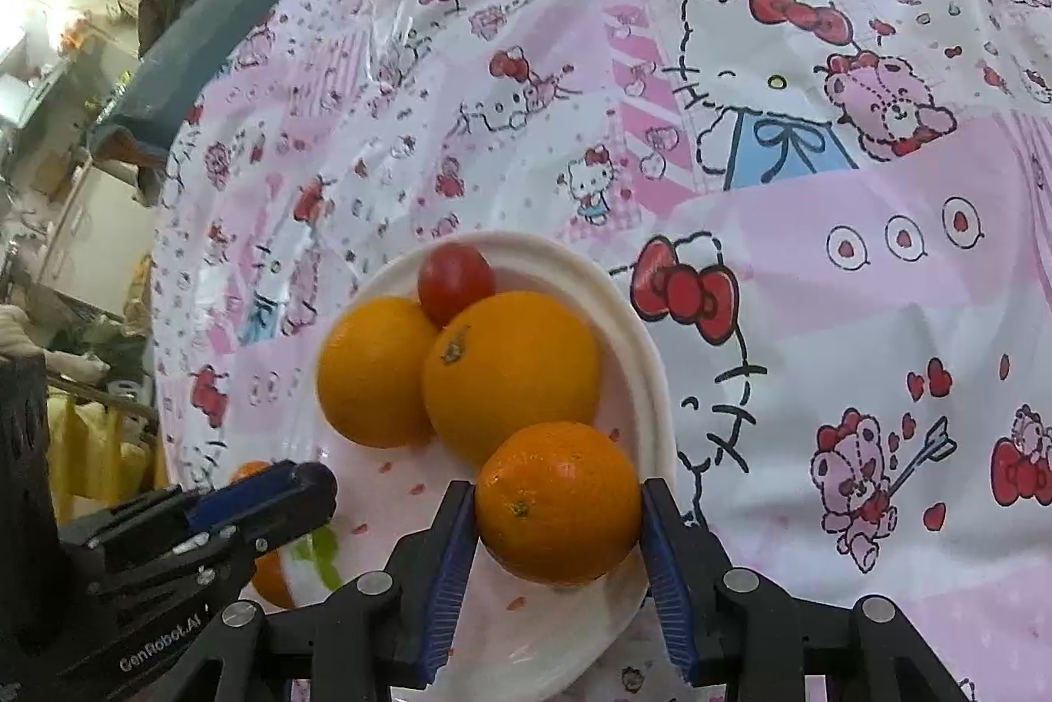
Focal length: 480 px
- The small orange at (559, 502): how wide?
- 3.9 centimeters
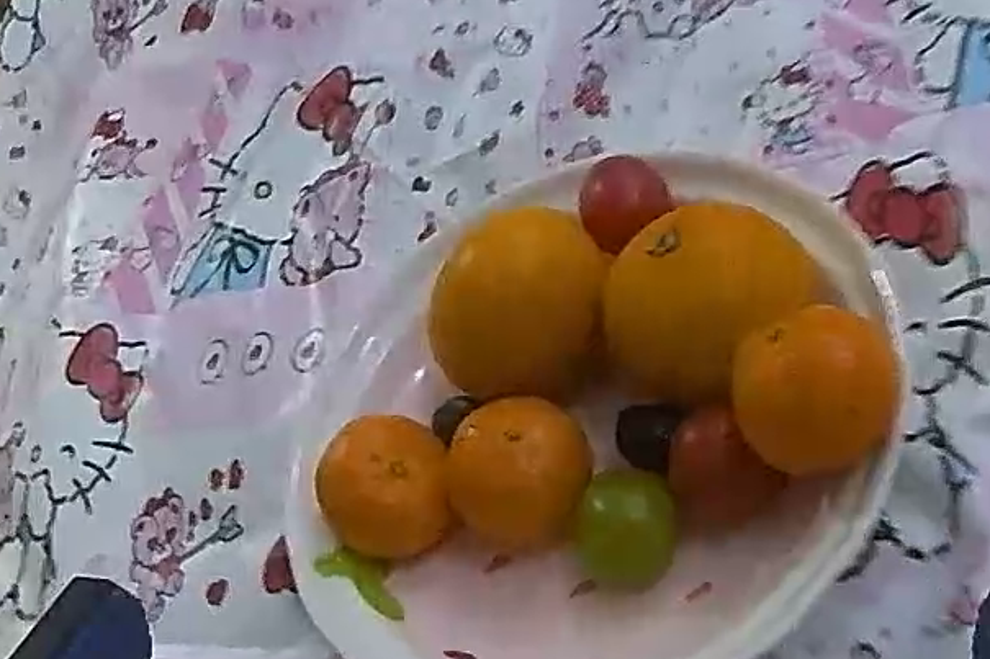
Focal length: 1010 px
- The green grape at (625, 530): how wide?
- 2.9 centimeters
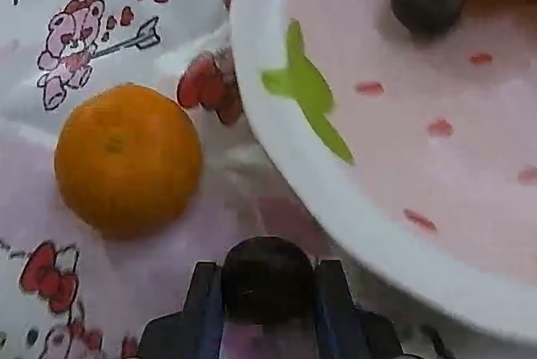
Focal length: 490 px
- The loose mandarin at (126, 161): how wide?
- 4.4 centimeters
